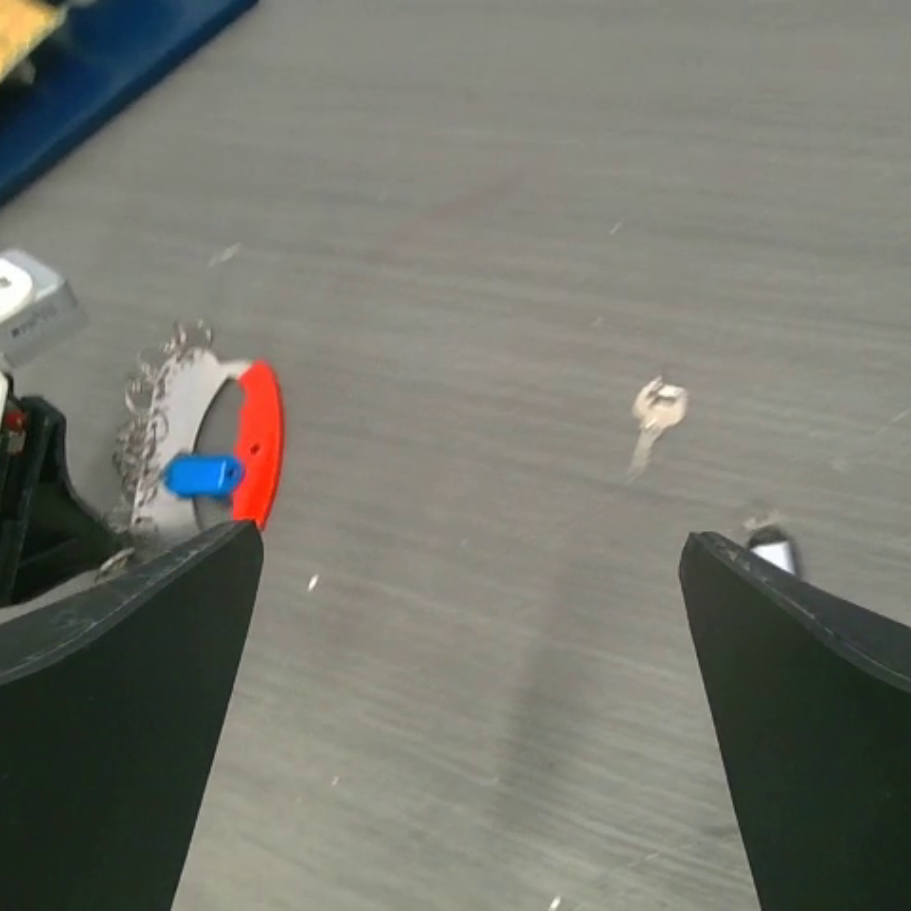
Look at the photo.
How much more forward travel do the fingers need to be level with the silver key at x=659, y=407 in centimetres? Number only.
17.7

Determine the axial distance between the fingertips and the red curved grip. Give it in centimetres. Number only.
19.3

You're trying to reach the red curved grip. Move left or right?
left

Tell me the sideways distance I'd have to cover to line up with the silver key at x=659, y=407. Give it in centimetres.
right by 9.3

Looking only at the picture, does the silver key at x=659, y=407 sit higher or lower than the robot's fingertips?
higher

